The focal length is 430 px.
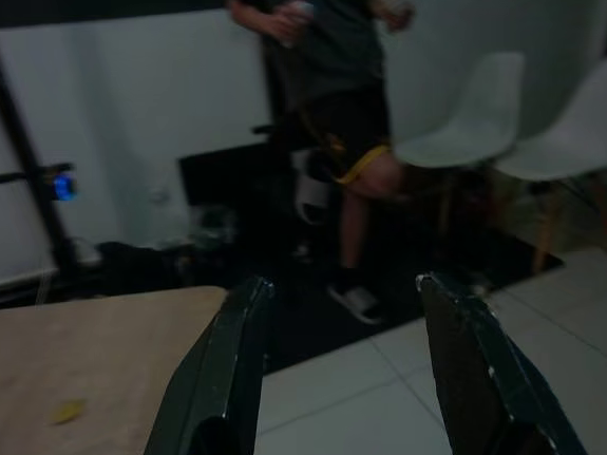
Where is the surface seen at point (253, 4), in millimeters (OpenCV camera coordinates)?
(-138, -623, 1220)

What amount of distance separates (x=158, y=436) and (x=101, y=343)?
1.246 feet

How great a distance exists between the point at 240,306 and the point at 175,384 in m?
0.02

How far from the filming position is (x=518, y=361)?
7.1 centimetres

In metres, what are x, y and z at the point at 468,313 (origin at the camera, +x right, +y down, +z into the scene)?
(0.032, 0.017, 0.084)

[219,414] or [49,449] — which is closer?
[219,414]

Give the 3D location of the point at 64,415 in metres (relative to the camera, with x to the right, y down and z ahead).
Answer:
(-0.180, 0.142, 0.330)

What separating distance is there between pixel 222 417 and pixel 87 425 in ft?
1.01

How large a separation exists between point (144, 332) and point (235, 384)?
14.41 inches

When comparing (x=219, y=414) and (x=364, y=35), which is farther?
(x=364, y=35)

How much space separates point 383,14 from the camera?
1.17 metres

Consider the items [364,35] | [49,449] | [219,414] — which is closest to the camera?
[219,414]

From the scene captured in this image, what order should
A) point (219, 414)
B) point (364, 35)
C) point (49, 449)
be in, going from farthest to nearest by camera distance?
point (364, 35)
point (49, 449)
point (219, 414)

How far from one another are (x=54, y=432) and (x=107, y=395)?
40mm

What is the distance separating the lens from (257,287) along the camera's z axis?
99 mm

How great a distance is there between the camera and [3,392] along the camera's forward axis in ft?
1.19

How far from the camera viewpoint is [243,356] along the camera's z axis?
80mm

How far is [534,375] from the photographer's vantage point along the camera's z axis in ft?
0.24

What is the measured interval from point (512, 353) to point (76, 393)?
1.203 ft

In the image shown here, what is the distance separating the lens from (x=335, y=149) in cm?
111.5

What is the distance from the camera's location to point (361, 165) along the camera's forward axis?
1.06 m

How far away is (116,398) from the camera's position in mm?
337
